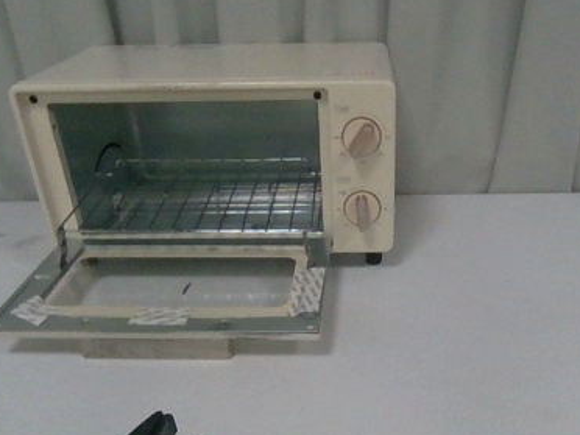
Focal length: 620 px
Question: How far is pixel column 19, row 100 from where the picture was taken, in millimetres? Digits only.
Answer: 614

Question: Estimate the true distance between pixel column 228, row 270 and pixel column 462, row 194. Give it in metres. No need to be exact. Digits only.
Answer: 0.34

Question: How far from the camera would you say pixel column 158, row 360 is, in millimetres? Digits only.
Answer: 544

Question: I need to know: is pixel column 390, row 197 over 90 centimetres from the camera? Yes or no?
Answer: No

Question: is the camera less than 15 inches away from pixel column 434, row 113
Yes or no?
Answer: No

